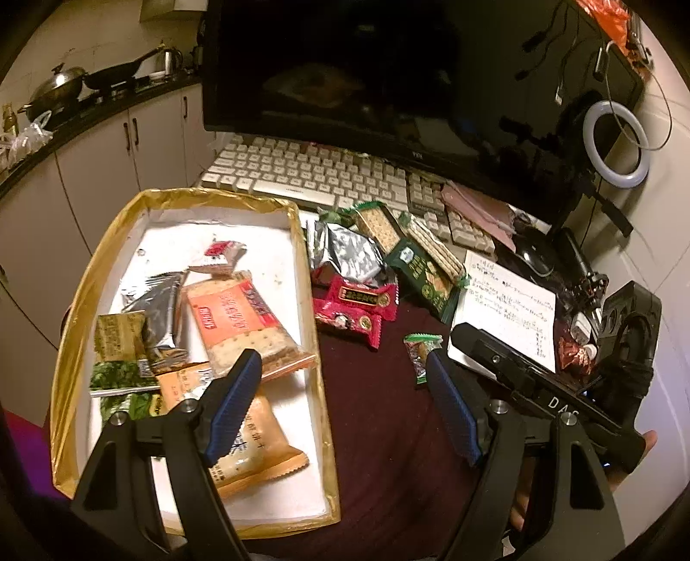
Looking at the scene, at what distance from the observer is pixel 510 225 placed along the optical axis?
0.379 meters

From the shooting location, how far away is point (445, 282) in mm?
271

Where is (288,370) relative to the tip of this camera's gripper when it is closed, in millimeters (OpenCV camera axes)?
(-33, 18, 25)

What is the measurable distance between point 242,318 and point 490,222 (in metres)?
0.364

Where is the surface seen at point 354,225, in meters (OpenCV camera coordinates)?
(0.014, -0.067, 0.292)

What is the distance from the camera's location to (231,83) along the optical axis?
0.926 ft

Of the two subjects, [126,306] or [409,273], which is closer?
[126,306]

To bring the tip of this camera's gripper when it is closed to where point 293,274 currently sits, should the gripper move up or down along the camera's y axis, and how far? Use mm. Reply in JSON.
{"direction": "up", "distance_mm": 45}

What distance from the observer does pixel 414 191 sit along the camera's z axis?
35.8 centimetres

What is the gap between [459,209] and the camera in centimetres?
35.3

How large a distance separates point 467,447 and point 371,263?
0.669 feet

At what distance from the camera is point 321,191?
318 mm

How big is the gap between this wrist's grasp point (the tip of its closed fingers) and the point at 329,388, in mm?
73

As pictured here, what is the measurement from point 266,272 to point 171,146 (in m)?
1.257

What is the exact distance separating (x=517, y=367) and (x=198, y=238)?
0.296 m

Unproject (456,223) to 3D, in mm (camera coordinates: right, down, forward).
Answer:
(163, -87, 347)

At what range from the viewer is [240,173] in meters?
0.305

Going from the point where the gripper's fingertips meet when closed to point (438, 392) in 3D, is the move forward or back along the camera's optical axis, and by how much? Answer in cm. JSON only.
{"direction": "back", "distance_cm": 3.5}

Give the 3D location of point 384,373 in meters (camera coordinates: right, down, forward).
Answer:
(0.034, 0.071, 0.206)

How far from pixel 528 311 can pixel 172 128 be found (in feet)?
4.830

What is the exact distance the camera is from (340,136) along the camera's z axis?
1.180 ft

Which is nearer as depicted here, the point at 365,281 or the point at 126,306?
the point at 126,306

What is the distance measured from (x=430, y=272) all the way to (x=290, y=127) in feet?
0.967

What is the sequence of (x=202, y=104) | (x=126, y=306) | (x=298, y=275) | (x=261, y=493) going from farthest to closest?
1. (x=202, y=104)
2. (x=298, y=275)
3. (x=126, y=306)
4. (x=261, y=493)

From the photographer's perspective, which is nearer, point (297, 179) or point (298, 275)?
point (298, 275)

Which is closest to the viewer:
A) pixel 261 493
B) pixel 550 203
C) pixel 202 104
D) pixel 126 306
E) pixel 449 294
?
pixel 261 493

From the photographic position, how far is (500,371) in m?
0.131
